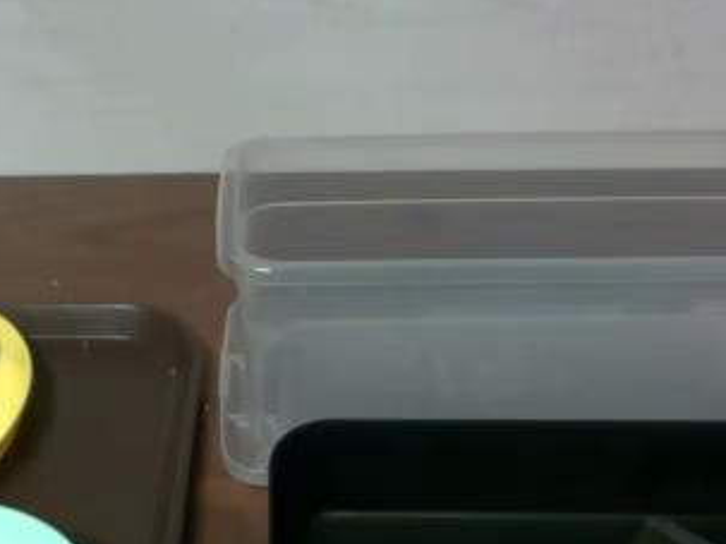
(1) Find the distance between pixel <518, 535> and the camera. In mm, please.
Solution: 306 mm
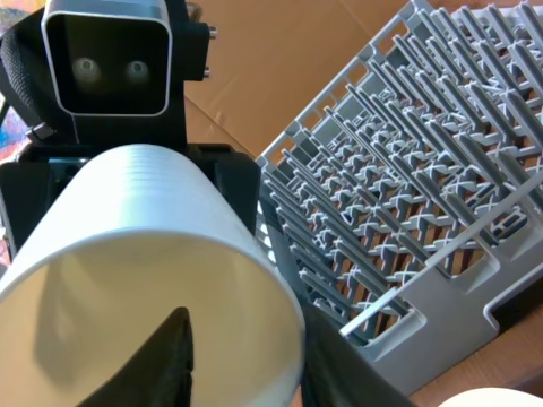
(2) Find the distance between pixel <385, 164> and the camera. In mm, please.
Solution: 568 mm
